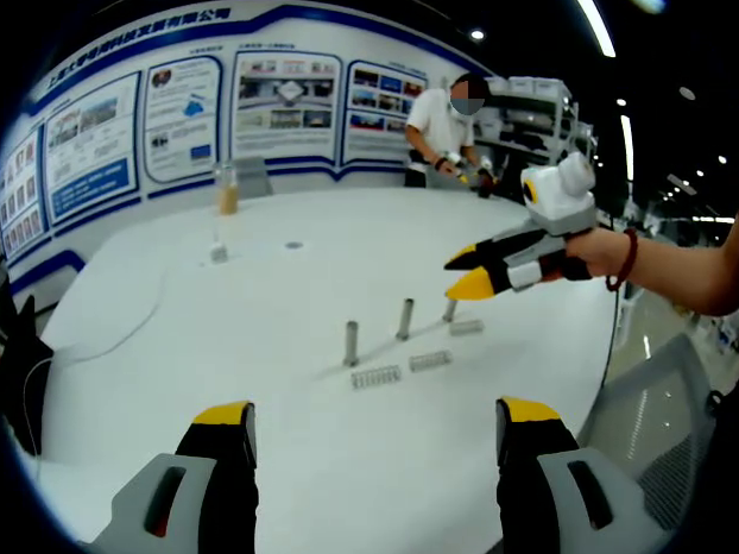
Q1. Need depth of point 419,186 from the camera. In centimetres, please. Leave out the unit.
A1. 152.9

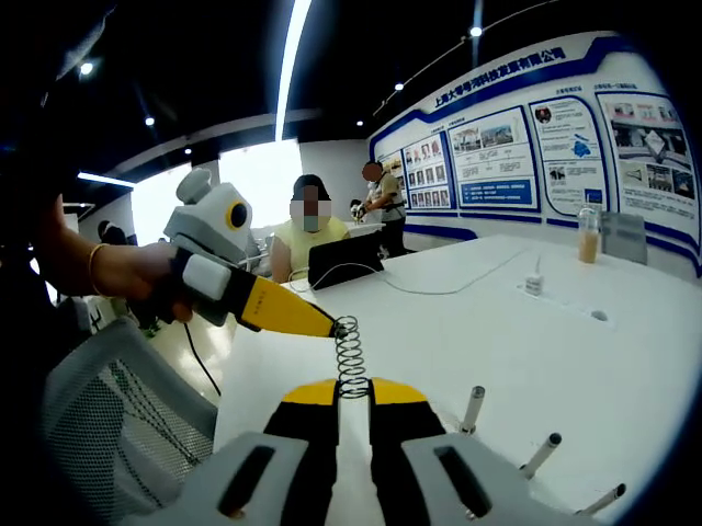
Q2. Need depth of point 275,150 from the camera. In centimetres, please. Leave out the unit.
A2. 395.2

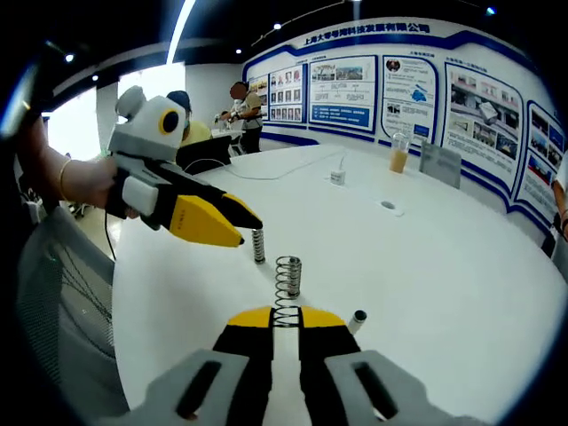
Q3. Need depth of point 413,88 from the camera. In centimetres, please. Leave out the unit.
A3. 126.9

